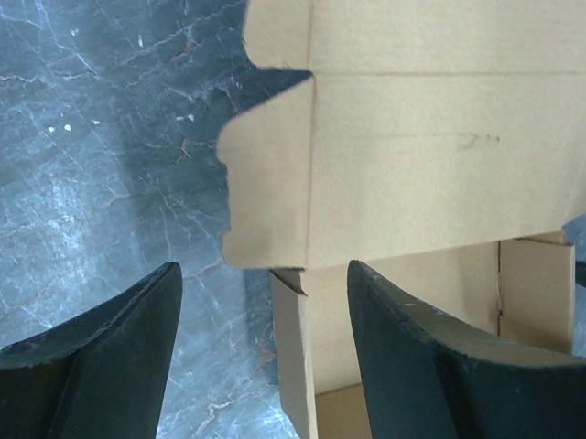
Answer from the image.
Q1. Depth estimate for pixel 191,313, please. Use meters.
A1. ~0.228 m

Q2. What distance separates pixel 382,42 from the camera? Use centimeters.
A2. ~16.3 cm

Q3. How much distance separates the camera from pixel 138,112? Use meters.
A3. ~0.198 m

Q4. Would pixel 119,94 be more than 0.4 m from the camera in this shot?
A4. nope

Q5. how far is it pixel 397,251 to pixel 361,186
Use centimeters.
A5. ~4.4 cm

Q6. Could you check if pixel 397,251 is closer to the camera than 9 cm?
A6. nope

